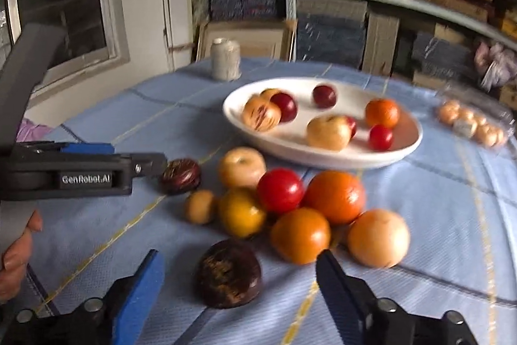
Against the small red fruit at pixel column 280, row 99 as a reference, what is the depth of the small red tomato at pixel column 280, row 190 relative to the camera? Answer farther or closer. Closer
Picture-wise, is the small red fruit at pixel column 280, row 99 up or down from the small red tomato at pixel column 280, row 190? Up
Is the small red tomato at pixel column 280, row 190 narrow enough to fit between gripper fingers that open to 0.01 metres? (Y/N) N
